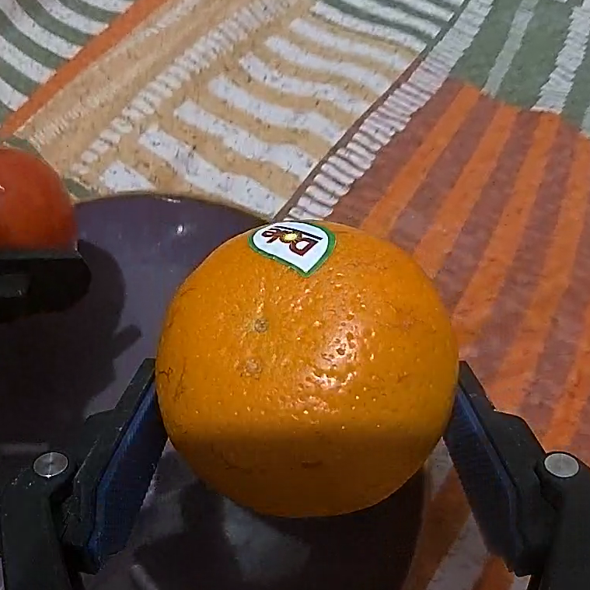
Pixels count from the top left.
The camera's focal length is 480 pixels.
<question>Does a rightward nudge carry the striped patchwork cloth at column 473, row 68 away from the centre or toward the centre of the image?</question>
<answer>Away from the centre.</answer>
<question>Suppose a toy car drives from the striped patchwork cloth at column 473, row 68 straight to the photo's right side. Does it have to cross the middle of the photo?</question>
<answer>No.</answer>
